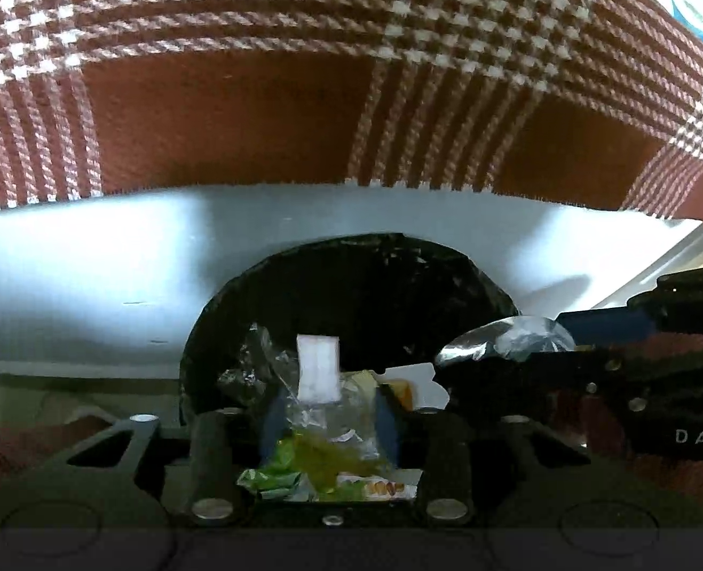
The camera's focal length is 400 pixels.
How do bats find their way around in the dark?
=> Many bats use echolocation, making high-pitched calls and listening for the echoes.
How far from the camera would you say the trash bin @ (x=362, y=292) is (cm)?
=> About 36.5cm
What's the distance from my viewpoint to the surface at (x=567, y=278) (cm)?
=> About 46.4cm
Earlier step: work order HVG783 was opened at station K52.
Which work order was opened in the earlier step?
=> Work order HVG783
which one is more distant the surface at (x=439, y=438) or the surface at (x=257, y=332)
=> The surface at (x=257, y=332)
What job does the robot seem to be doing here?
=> It seems to be throwing rubbish away.
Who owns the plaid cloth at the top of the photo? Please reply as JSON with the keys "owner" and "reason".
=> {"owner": null, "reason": "The photo can't show who owns the cloth."}
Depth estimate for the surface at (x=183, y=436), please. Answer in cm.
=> About 8.5cm
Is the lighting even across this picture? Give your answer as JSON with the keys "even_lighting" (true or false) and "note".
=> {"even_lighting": false, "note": "The pale surface in the middle is bright in places, while the lower part of the picture is dark."}
